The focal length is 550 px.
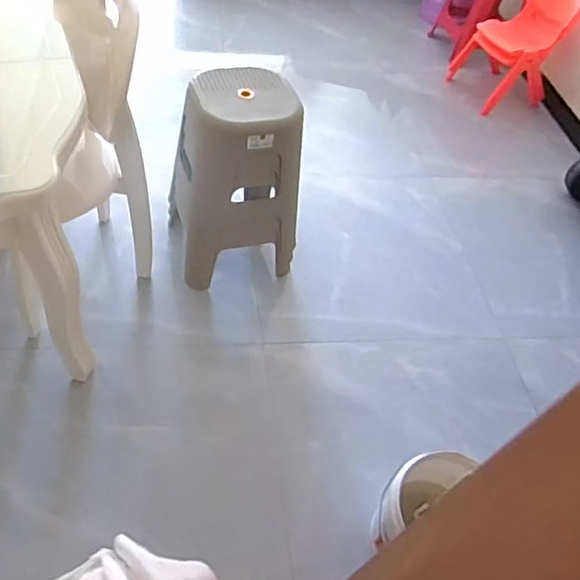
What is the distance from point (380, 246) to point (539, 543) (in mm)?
1547

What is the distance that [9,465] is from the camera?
1.34m

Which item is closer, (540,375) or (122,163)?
(122,163)

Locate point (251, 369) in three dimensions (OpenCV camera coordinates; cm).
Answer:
(-11.4, 22.6, 157.1)

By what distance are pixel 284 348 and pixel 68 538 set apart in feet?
2.44

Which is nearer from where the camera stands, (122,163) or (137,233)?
(122,163)

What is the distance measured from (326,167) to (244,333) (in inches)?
39.62

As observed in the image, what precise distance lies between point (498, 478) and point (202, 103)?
1.16 metres

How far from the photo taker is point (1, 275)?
155.9cm

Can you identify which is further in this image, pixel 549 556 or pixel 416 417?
pixel 416 417

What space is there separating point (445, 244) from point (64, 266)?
4.580ft

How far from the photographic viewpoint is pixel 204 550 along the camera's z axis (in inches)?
53.70

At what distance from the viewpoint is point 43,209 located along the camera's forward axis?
3.232 feet

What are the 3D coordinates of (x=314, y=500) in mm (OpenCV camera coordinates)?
(58, 545, 1449)

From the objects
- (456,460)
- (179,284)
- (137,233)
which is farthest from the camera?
(179,284)

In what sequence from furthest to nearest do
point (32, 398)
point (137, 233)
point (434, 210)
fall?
1. point (434, 210)
2. point (137, 233)
3. point (32, 398)

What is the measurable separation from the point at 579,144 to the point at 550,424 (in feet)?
7.93

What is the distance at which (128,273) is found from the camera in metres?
1.94

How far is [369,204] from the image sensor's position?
224.9 cm

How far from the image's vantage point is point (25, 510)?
130.4 centimetres

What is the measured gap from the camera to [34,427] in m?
1.40

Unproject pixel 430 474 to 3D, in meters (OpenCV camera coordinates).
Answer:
(0.309, 0.410, 1.271)

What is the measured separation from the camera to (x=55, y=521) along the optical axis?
131.5cm
